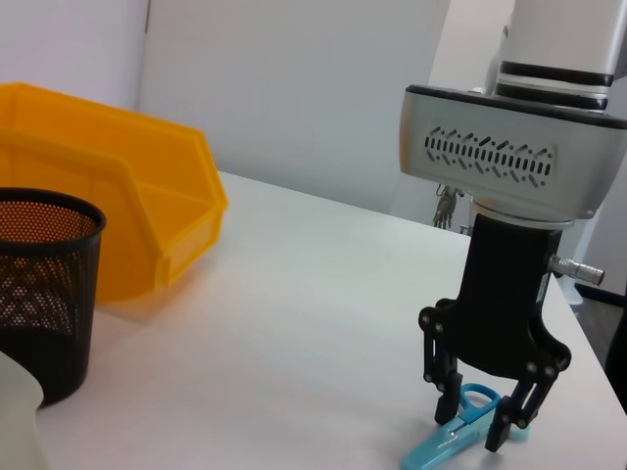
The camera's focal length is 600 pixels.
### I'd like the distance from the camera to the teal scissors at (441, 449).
37.2 cm

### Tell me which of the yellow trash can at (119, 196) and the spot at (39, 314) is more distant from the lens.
The yellow trash can at (119, 196)

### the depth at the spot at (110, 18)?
72.6 cm

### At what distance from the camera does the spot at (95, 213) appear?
35.2 cm

